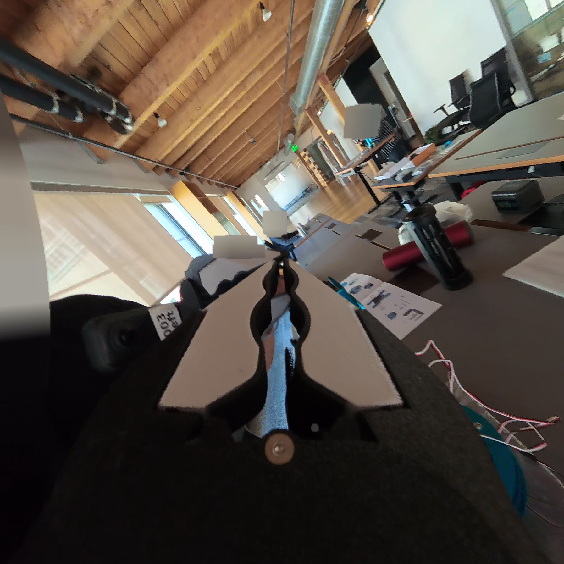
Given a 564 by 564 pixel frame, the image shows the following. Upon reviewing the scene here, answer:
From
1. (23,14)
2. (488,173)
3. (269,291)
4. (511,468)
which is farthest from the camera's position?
(23,14)

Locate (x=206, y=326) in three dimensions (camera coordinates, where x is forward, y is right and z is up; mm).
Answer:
(87, -26, -15)

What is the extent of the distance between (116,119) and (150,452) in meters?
3.729

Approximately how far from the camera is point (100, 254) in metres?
2.311

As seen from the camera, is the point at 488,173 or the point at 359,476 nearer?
the point at 359,476

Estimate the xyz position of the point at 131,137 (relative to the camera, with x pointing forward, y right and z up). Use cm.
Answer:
(389.1, -227.9, 219.2)

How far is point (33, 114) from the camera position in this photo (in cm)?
207.6

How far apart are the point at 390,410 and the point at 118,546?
5.8 cm

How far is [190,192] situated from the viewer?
473.8cm

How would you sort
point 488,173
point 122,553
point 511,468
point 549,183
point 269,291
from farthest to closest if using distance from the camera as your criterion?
1. point 488,173
2. point 549,183
3. point 511,468
4. point 269,291
5. point 122,553

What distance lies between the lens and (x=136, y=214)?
127.89 inches

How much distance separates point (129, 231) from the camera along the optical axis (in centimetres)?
289.2

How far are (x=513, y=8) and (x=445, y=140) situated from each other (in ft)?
8.105

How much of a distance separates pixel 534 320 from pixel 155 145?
16.631ft

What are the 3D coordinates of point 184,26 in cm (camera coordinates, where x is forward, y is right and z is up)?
(279.7, -105.3, 275.9)

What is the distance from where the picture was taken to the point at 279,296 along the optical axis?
0.494ft

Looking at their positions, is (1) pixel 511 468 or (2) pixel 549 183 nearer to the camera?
(1) pixel 511 468

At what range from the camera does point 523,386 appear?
311mm

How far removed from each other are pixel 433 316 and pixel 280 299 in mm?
459

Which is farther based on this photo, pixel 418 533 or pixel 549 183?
pixel 549 183

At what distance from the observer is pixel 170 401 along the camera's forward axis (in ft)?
0.210

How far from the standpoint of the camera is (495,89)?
9.112ft

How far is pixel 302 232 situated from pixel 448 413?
4268 mm
